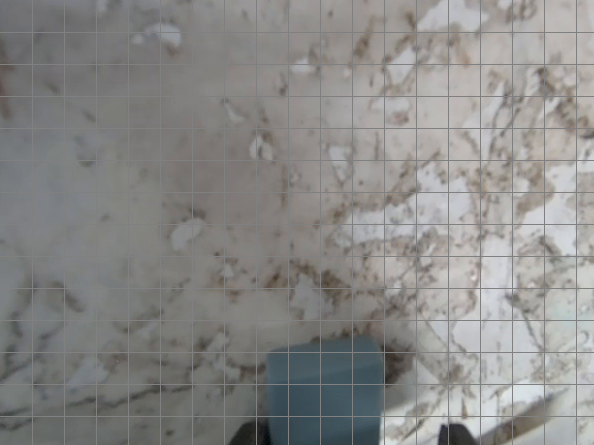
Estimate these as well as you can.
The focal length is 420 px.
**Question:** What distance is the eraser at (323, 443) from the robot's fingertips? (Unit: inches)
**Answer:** 0.3

